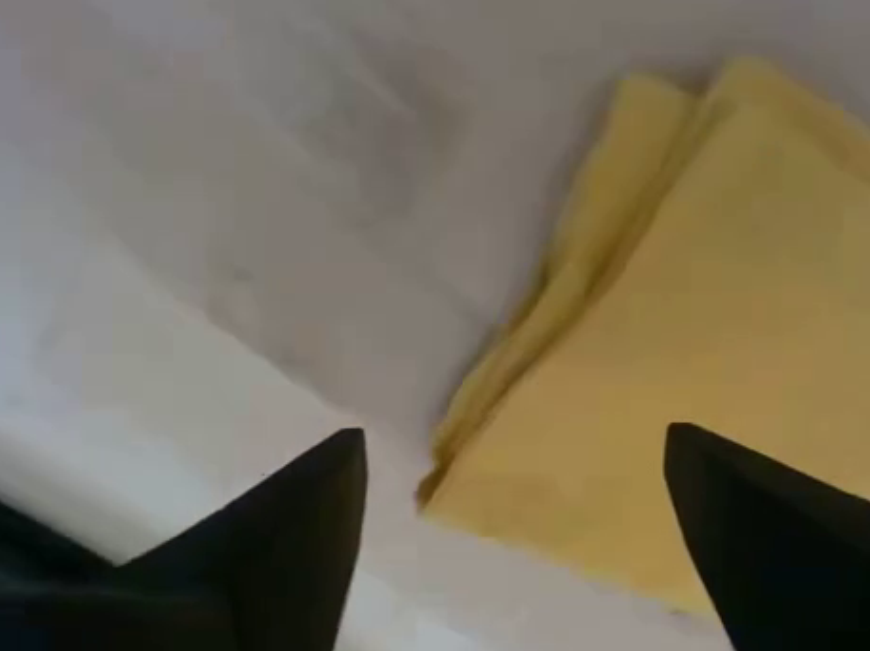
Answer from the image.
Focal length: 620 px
you need to point at the yellow napkin at column 804, row 324 - up or down in your camera picture? Answer: up
Which way is the yellow napkin at column 804, row 324 from the gripper, left or right? Answer: right
